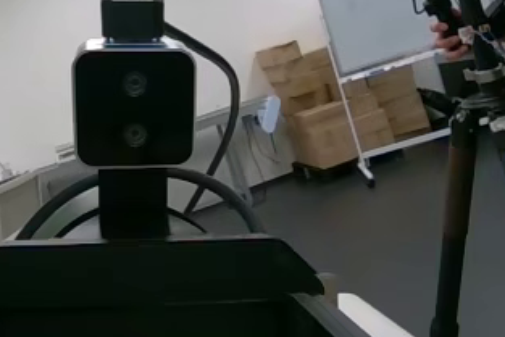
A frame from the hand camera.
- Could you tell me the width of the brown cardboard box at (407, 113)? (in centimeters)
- My estimate is 31.8 cm.
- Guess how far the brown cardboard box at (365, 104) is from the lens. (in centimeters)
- Estimated at 502.2 cm.
